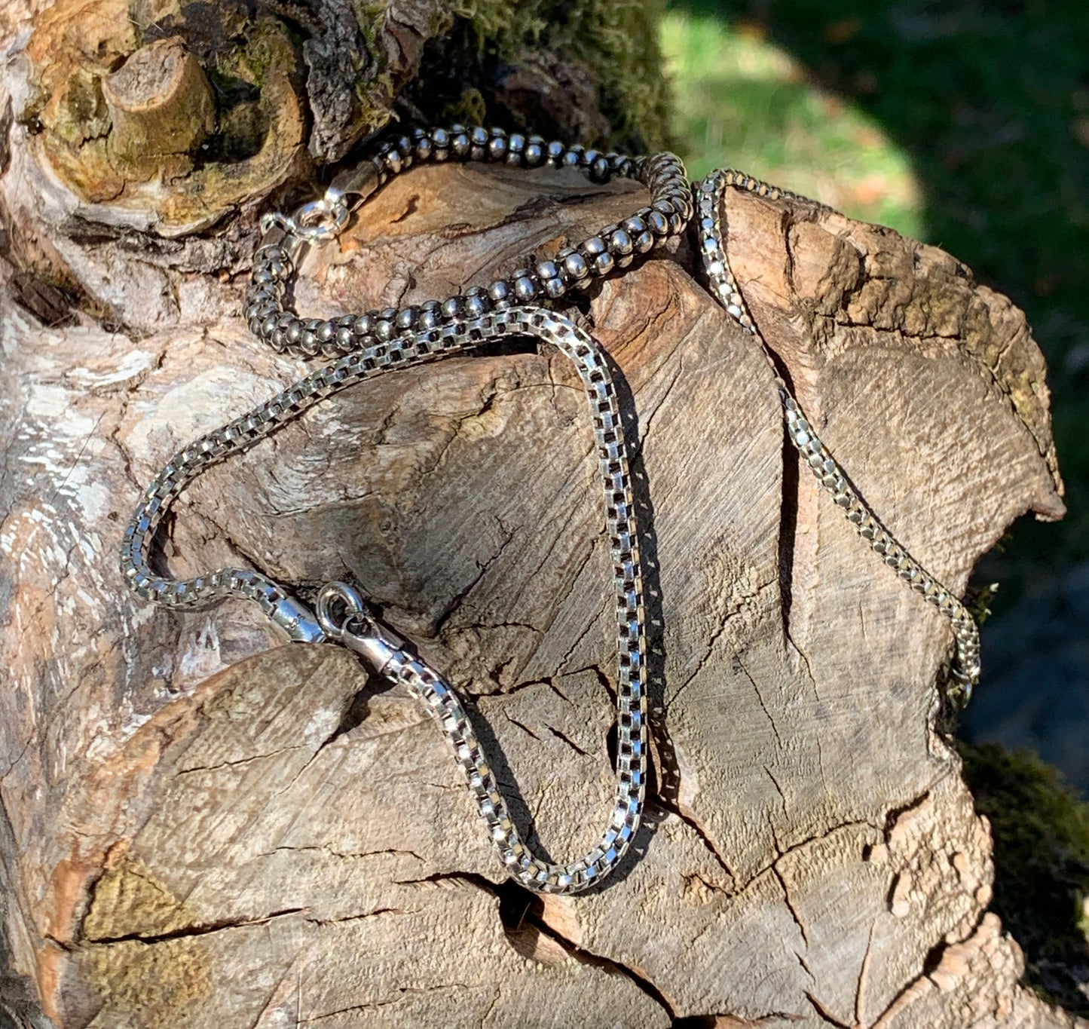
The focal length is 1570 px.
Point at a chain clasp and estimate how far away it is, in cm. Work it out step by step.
Pixel: (327, 207)
Opposite edges: (266, 234), (379, 176)
Apparent span = √((379 - 266)² + (234 - 176)²) = 127 px
Physical span ≈ 1.8 cm
Depth = focal length × physical span / apparent span = 1570 × 1.8 / 127 = 22.3 cm
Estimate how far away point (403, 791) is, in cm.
19.9
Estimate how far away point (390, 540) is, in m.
0.199
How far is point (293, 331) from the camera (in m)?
0.211
